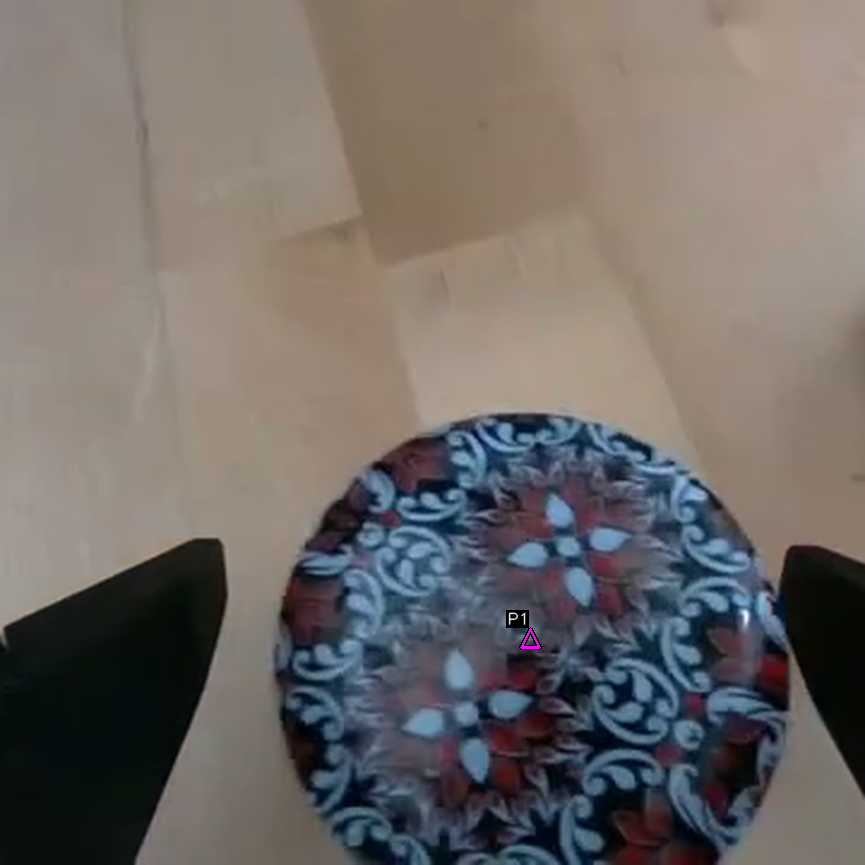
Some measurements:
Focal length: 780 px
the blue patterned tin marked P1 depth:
89 mm
